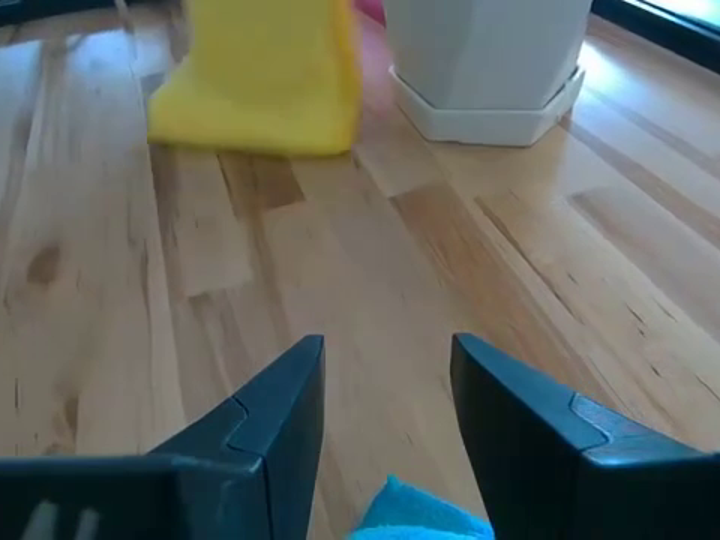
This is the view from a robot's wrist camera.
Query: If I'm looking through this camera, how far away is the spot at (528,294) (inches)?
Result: 9.0 in
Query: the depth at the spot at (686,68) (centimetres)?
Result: 36.7 cm
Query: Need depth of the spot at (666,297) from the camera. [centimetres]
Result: 22.3 cm
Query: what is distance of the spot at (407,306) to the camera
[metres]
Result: 0.229 m
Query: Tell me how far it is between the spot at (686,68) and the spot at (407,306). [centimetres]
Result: 31.0 cm
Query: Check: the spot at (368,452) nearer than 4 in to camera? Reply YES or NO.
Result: NO
